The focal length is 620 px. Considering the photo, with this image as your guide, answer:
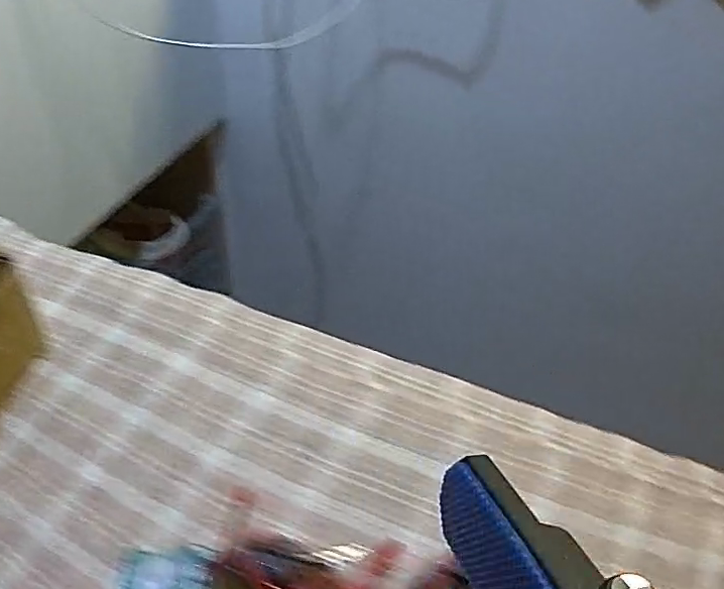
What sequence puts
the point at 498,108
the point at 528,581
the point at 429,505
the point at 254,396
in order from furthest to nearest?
the point at 498,108 > the point at 254,396 > the point at 429,505 > the point at 528,581

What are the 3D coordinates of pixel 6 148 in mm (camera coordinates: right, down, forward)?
(-306, -131, 470)

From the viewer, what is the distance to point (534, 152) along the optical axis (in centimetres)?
64.7

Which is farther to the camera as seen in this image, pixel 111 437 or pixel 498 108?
pixel 498 108

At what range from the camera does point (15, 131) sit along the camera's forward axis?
47.3cm

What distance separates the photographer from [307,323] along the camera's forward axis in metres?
0.979

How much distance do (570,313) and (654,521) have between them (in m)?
0.511

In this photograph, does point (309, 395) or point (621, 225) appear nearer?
point (309, 395)

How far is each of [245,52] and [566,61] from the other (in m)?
0.380

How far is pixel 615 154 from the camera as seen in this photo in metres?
0.607

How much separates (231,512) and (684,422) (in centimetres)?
72.6

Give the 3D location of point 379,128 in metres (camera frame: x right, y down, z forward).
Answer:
(0.025, -0.191, 0.708)

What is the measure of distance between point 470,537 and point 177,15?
672 mm

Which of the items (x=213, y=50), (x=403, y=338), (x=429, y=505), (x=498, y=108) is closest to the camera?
(x=429, y=505)

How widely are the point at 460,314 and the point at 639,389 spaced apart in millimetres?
272

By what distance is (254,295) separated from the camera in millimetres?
991

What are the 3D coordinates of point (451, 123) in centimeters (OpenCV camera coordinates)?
(10.4, -18.5, 66.7)

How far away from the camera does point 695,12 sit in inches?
18.88

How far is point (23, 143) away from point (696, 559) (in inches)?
23.04

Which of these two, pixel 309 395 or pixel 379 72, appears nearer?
pixel 309 395

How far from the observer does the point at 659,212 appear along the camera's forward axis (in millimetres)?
621

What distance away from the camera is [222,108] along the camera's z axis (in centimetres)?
77.4

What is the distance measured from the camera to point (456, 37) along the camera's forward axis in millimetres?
602
